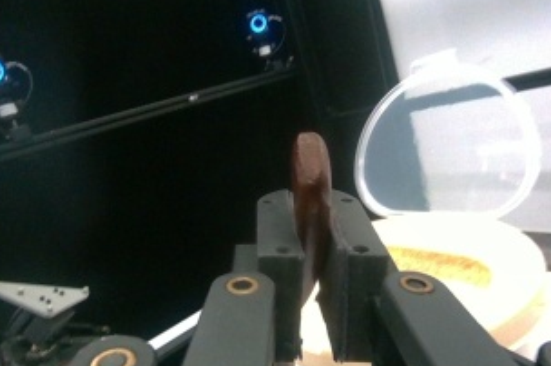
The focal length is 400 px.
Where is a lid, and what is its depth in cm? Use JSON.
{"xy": [446, 153], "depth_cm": 32.6}
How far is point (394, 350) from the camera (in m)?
0.072
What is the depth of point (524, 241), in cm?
27.2
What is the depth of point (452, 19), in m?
1.564
